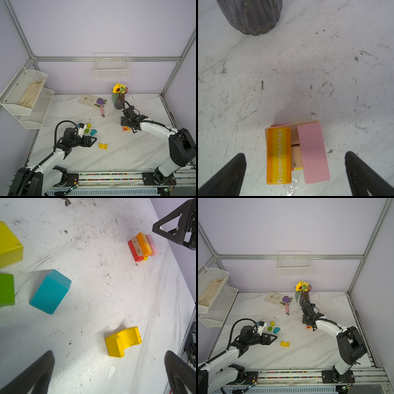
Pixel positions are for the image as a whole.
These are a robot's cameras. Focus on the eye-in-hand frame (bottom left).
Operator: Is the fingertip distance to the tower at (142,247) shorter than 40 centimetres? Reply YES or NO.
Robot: YES.
